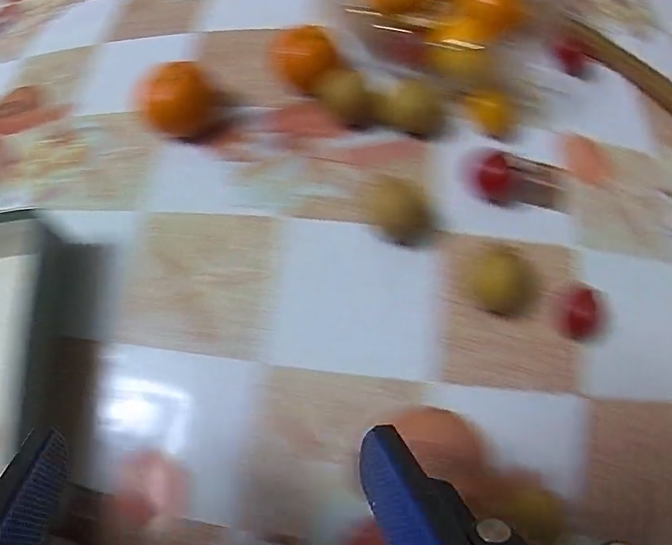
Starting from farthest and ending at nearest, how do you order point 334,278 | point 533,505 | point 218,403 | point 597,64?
point 597,64 > point 334,278 > point 218,403 > point 533,505

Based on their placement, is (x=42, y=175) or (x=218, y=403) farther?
(x=42, y=175)

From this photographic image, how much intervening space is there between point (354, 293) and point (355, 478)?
0.233 feet

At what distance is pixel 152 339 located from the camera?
0.186 metres

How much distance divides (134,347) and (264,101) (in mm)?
137

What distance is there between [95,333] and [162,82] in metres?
0.119

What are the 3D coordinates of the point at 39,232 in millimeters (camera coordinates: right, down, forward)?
(-117, -18, 169)

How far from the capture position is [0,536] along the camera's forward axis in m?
0.059

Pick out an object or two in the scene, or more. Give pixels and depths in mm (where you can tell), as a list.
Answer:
- glass bowl (430, 5)
- tray (47, 274): 165 mm

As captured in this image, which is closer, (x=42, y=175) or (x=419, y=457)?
(x=419, y=457)

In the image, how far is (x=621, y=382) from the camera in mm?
177

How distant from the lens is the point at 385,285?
194 mm

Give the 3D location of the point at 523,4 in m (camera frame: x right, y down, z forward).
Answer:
(0.111, -0.144, 0.224)

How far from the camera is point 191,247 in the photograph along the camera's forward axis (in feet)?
0.665

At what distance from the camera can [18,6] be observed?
0.300 metres

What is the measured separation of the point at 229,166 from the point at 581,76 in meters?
0.208

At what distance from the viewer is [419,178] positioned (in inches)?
8.43

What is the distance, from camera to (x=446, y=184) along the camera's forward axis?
0.698 ft
